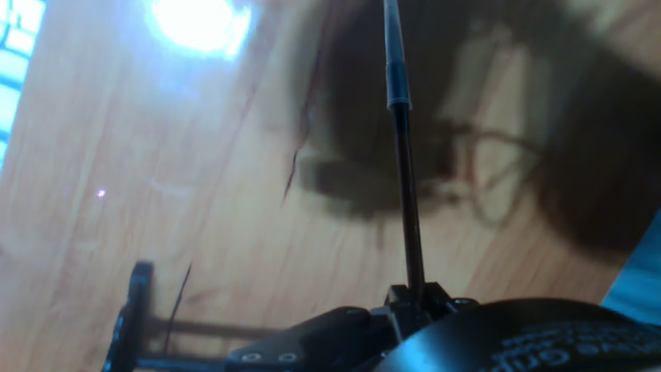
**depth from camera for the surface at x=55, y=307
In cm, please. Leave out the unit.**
42.4

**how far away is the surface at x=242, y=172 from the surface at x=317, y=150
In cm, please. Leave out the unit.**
7.0

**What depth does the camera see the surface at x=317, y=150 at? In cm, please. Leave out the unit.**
41.9

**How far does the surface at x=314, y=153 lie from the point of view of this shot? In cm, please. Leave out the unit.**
42.0

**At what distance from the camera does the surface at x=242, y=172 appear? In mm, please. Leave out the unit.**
414

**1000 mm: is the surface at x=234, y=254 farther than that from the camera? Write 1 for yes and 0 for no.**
0

